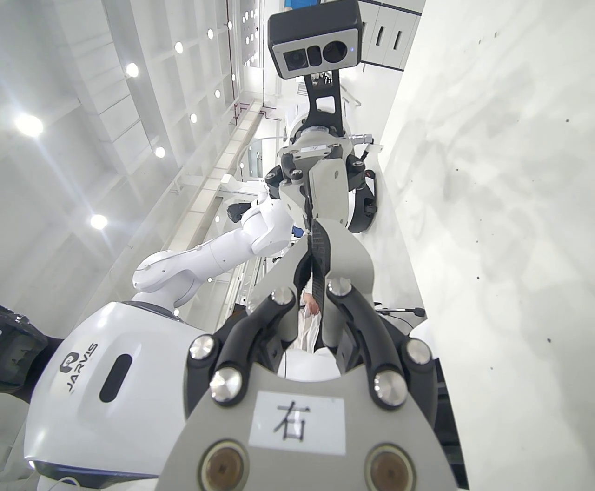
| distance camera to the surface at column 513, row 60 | 17cm. |
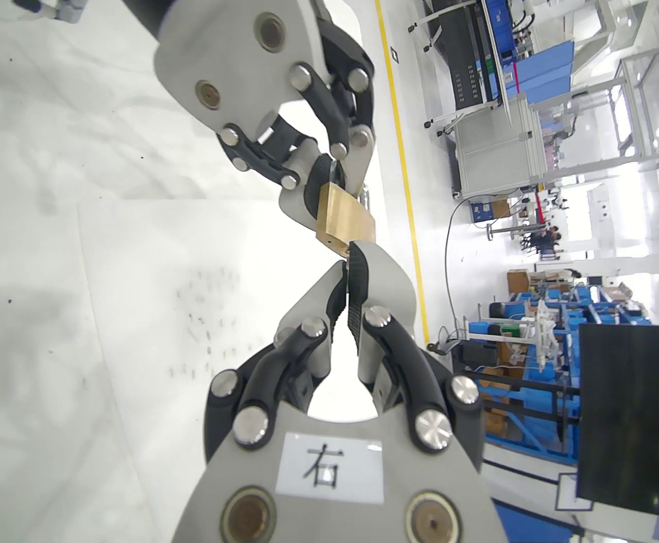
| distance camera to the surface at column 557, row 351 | 248cm. |
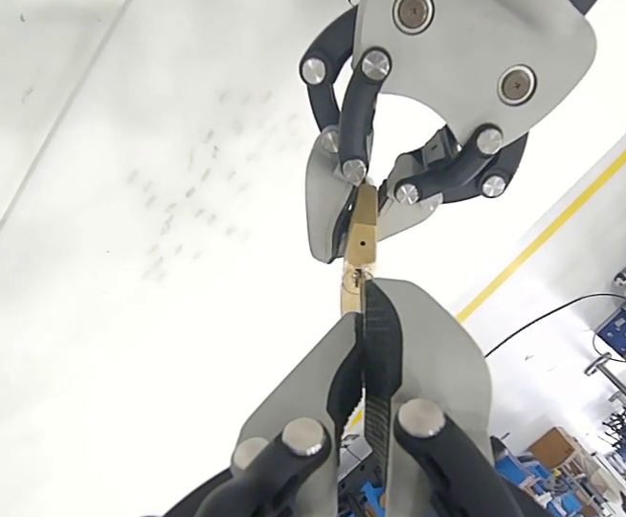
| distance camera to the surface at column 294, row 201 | 33cm. |
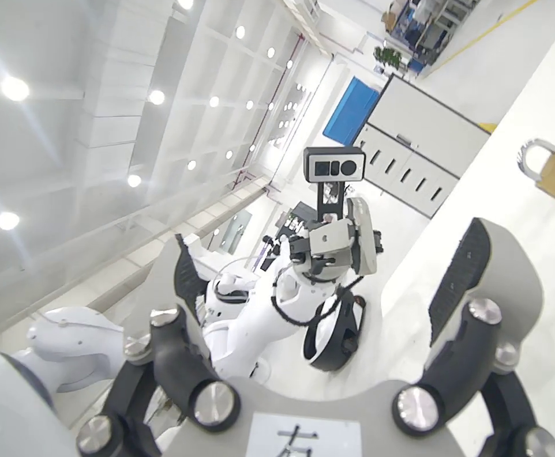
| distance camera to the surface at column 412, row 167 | 195cm. |
